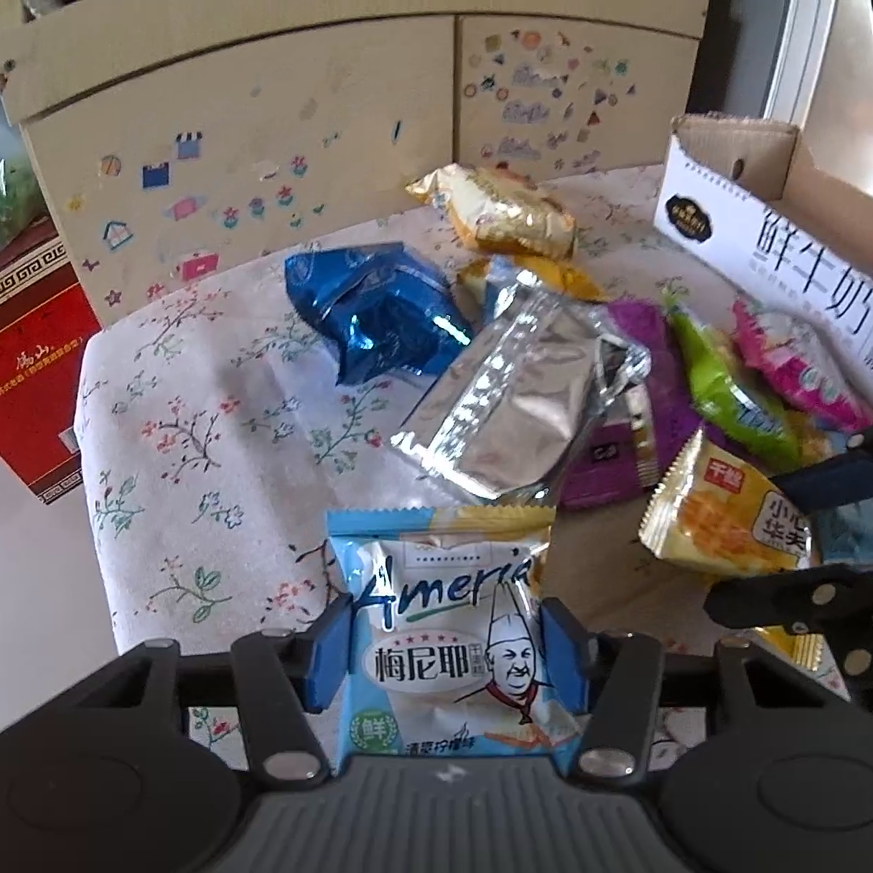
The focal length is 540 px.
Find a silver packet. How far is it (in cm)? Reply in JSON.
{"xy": [501, 426], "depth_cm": 17.9}
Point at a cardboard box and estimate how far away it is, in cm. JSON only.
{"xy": [3, 335], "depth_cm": 36.4}
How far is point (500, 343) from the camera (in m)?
0.19
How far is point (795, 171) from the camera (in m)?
0.35
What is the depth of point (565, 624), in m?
0.12
